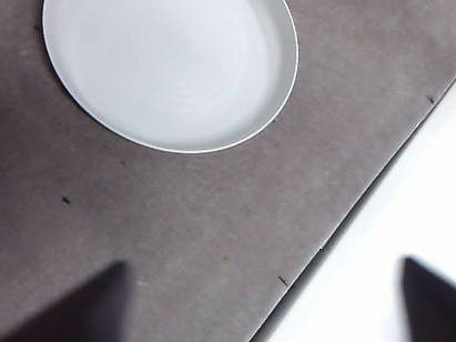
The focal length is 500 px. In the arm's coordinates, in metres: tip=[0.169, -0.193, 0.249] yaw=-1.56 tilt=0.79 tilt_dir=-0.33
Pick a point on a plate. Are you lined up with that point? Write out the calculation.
Plate: pixel (170, 32)
Going straight down, the gripper lands at: (158, 321)
Error right in the picture ≈ -0.008 m (measured parallel to the ground, though from here the point appears right of the landing spot)
Error up in the picture ≈ 0.206 m
Picture right, in the arm's axes = (cos(yaw), sin(yaw)) = (cos(-1.56), sin(-1.56)) = (0.011, -1.000)
Picture up, in the arm's axes = (-sin(yaw), cos(yaw)) = (1.000, 0.011)
Move = error right * picture right + error up * picture up = -0.008 * (0.011, -1.000) + 0.206 * (1.000, 0.011) = (0.206, 0.010) m
Target = tip + move = (0.169, -0.193) + (0.206, 0.010) = (0.375, -0.183) m
Length of the move = sqrt(0.206^2 + 0.010^2) = 0.206 m
Lined up (within 0.02 m)? 0.206 >= 0.02, so no
